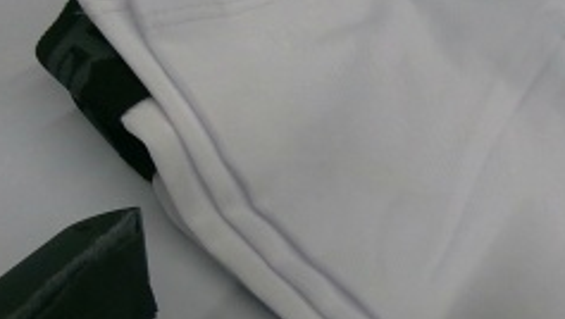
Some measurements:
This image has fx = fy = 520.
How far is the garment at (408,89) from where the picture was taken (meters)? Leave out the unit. 0.156
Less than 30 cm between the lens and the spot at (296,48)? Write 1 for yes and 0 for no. 1
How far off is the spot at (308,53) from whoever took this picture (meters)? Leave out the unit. 0.162
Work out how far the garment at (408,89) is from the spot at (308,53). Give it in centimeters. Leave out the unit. 3.3
